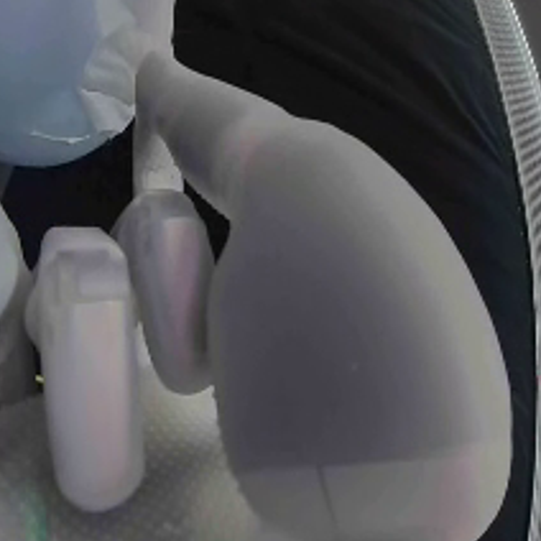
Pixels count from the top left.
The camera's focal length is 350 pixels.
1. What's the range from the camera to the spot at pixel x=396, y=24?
1199 mm
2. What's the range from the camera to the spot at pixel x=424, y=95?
1174 mm
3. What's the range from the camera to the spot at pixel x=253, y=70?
886 mm
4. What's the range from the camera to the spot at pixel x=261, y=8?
938 mm
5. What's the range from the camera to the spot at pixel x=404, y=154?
1063 mm
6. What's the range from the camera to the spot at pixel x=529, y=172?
1289 mm
